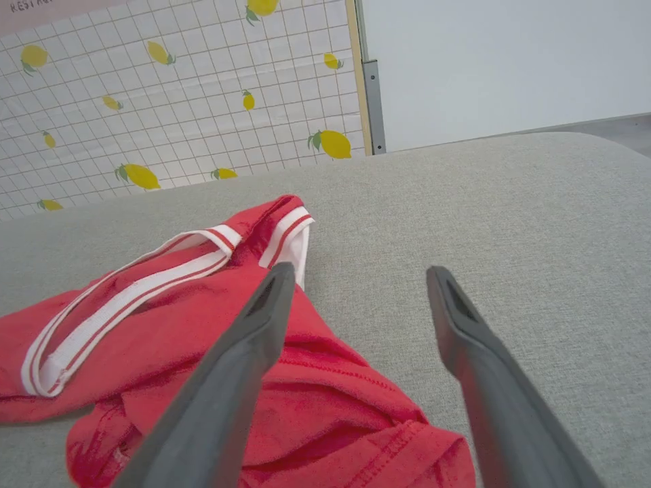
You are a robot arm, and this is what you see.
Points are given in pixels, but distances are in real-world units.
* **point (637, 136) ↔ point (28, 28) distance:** 1.773 meters
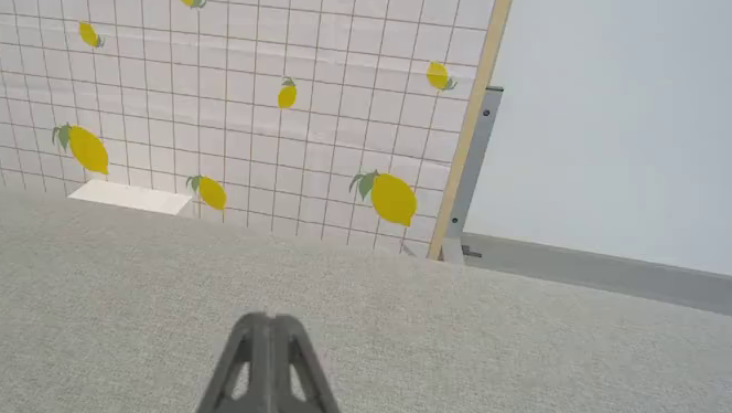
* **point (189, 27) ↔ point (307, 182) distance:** 0.323 meters
